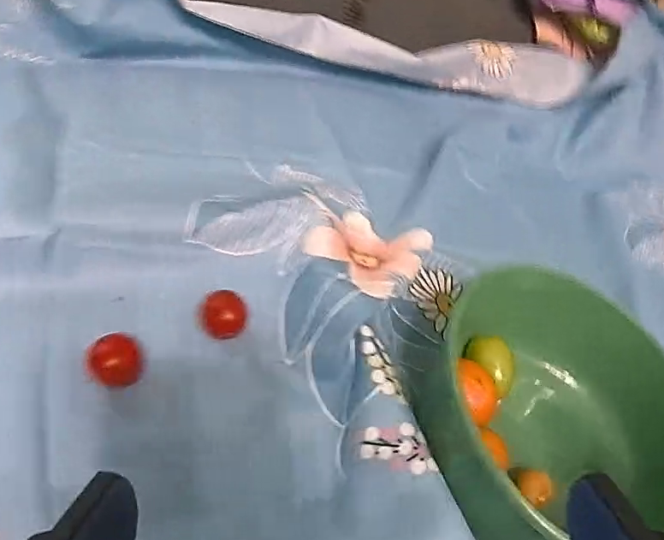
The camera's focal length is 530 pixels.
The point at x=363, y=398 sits 28 centimeters from the camera.
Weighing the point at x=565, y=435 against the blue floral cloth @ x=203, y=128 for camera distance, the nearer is the point at x=565, y=435.
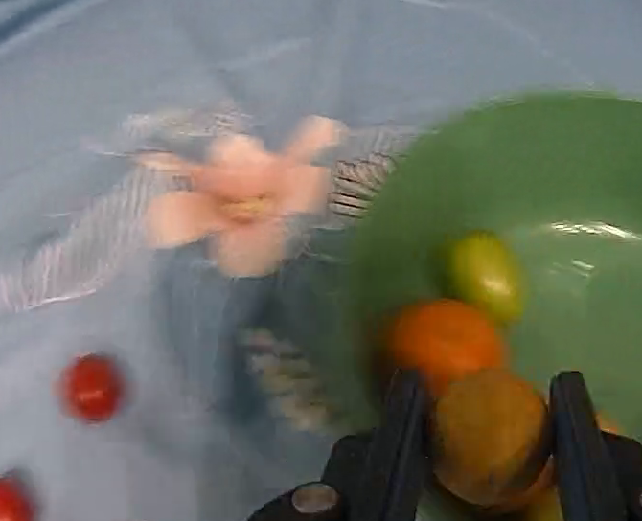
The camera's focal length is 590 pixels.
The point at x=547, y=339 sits 24 centimeters from the camera.
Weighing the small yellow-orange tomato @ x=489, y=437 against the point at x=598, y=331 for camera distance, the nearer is the small yellow-orange tomato @ x=489, y=437.
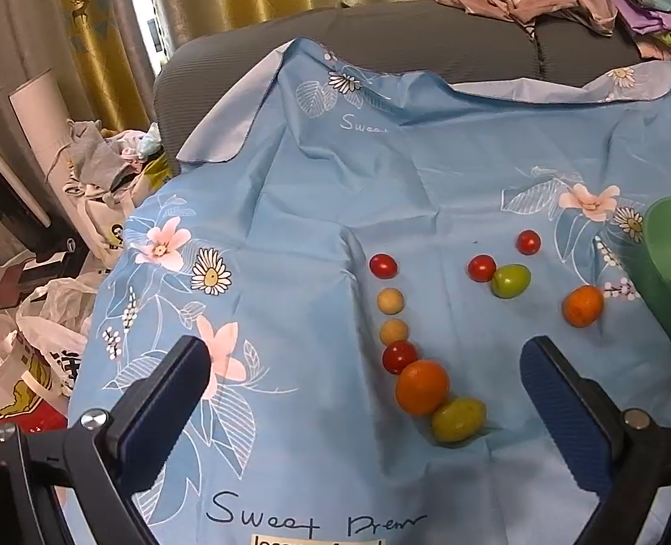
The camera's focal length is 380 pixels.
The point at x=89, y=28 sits 74 centimeters from the camera.
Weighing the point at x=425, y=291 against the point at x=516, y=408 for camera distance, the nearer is the point at x=516, y=408.
